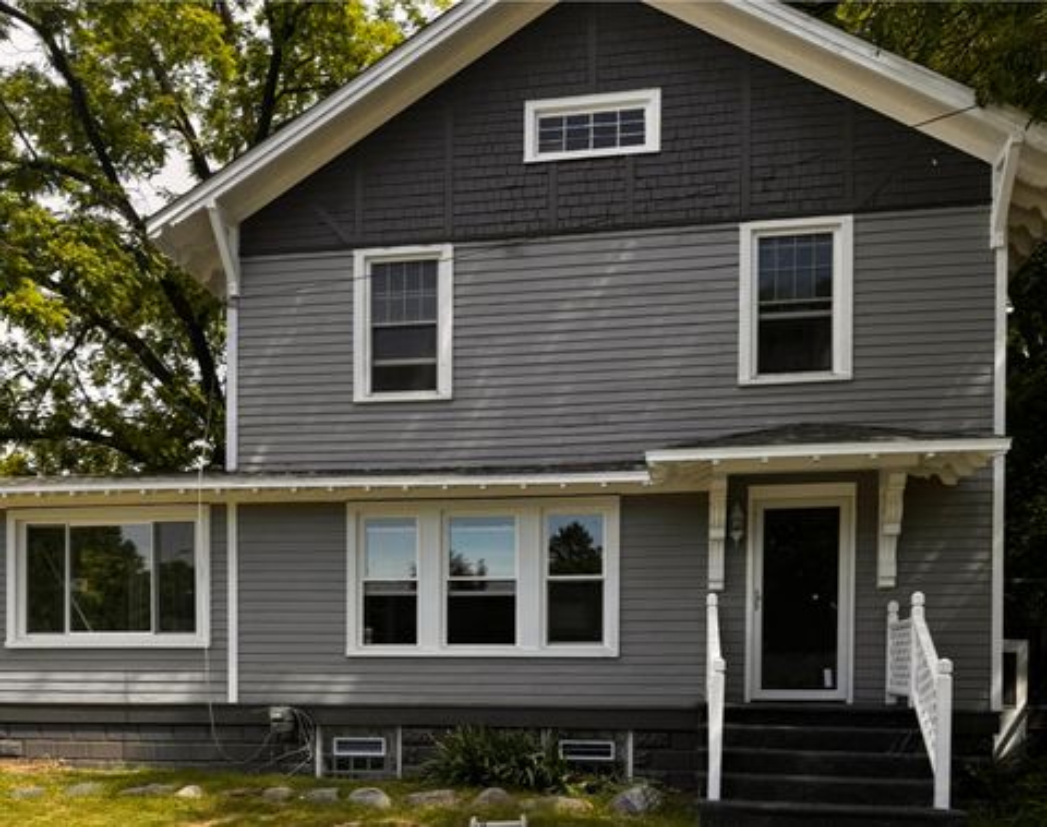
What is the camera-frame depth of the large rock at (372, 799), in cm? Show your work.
Edge pixels: (348, 795), (391, 803)
True size across the line of sight ≈ 39.1 cm
Size in pixels = √((391 - 348)² + (803 - 795)²) = 44 px
Focal length ≈ 990 px
Depth = focal length · true size / size in pixels = 990 · 39.1 / 44 = 879.8 cm
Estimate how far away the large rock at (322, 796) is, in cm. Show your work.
Edge pixels: (300, 796), (338, 795)
True size across the line of sight ≈ 34.8 cm
Size in pixels = √((338 - 300)² + (796 - 795)²) = 38 px
Depth = focal length · true size / size in pixels = 990 · 34.8 / 38 = 906.6 cm
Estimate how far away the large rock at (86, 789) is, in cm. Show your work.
Edge pixels: (65, 790), (103, 787)
True size across the line of sight ≈ 35.5 cm
Size in pixels = √((103 - 65)² + (790 - 787)²) = 38 px
Depth = focal length · true size / size in pixels = 990 · 35.5 / 38 = 924.9 cm
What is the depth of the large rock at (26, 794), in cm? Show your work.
Edge pixels: (12, 794), (44, 790)
True size across the line of sight ≈ 29.7 cm
Size in pixels = √((44 - 12)² + (794 - 790)²) = 32 px
Depth = focal length · true size / size in pixels = 990 · 29.7 / 32 = 918.8 cm
